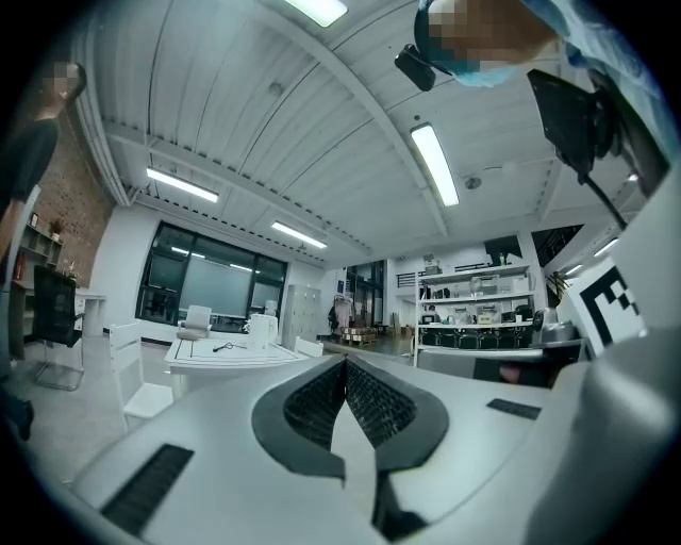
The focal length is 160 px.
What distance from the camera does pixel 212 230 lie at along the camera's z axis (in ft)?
10.014

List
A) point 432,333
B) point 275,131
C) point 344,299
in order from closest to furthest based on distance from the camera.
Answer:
point 275,131 < point 432,333 < point 344,299

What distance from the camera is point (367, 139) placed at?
4.638ft

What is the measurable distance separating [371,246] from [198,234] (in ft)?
14.166

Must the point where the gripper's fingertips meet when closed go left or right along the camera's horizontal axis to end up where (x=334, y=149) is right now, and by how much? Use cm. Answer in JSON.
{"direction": "left", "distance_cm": 10.0}

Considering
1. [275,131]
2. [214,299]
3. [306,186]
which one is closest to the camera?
[275,131]

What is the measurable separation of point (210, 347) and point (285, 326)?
3.336m

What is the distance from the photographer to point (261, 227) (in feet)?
11.136

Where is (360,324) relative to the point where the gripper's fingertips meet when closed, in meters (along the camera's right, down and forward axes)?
(0.679, 1.907, 6.003)

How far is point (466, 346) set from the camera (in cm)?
198.6

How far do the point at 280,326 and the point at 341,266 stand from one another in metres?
2.465

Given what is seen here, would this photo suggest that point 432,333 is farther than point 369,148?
Yes

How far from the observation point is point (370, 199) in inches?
93.01

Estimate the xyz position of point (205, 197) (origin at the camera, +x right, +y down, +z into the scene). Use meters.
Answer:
(-1.989, -1.120, 1.785)

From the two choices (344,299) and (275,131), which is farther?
(344,299)

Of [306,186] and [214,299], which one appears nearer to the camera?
[306,186]

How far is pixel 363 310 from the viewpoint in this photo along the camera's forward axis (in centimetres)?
648.8

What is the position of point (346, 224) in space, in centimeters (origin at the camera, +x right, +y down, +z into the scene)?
(7.4, -100.1, 310.9)

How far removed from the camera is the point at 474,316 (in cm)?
199.1

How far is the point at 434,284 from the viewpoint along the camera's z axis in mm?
3041

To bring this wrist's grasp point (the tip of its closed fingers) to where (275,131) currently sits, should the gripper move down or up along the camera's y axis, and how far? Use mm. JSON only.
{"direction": "up", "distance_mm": 1613}

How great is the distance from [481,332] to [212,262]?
18.284 feet

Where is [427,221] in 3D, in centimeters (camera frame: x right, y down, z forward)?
(158.0, -98.0, 272.2)

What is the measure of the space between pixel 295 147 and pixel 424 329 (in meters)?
3.359

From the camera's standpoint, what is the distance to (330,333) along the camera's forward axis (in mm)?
5210

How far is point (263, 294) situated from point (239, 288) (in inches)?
25.89

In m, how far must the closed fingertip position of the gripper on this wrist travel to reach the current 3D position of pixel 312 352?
1.234
